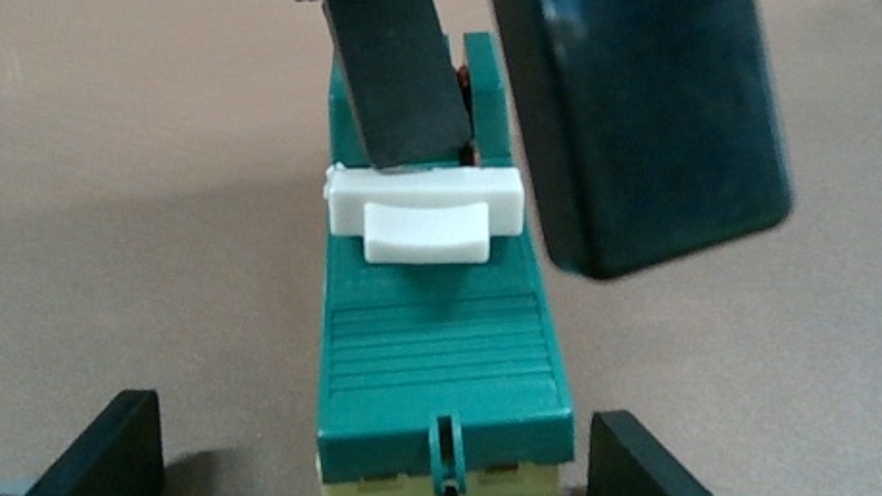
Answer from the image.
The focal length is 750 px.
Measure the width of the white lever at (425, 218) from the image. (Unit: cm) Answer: 1.8 cm, roughly.
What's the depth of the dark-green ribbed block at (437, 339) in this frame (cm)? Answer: Estimated at 13.4 cm.
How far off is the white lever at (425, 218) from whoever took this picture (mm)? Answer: It's 143 mm away.
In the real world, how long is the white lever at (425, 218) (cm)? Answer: I'd put the white lever at (425, 218) at 3.8 cm.
